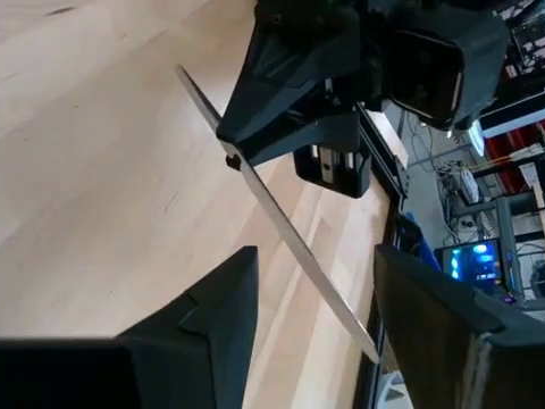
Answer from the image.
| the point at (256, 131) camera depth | 17.0 cm |
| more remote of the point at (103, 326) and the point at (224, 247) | The point at (224, 247) |
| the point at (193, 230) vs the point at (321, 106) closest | The point at (321, 106) |
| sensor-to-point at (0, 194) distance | 22.7 cm |
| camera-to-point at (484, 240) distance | 311.0 cm |
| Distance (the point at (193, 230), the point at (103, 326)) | 10.9 cm |
